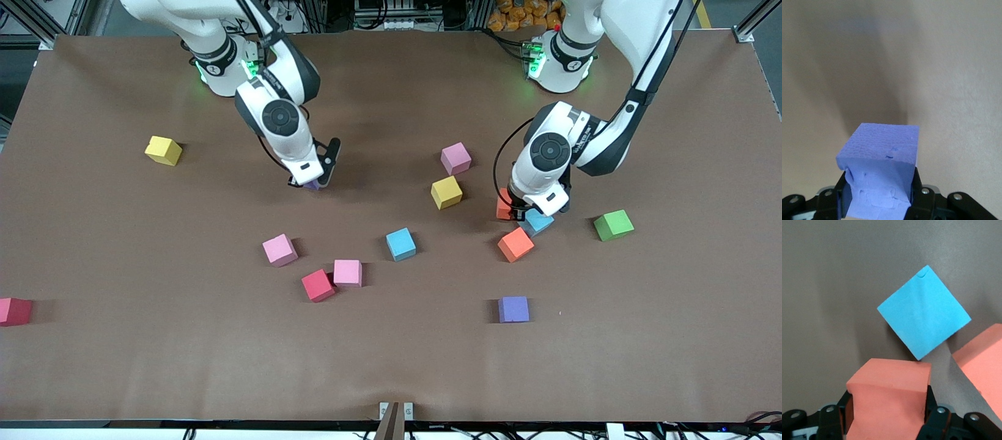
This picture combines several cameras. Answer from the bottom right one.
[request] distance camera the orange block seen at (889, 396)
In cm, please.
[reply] About 12.6 centimeters.
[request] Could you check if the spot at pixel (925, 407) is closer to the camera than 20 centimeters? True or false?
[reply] True.
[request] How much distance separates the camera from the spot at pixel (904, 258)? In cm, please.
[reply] Roughly 21.4 centimeters.
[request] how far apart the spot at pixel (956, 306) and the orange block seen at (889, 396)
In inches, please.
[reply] Estimated: 3.6 inches.
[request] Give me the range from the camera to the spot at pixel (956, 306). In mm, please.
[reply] Depth: 149 millimeters.
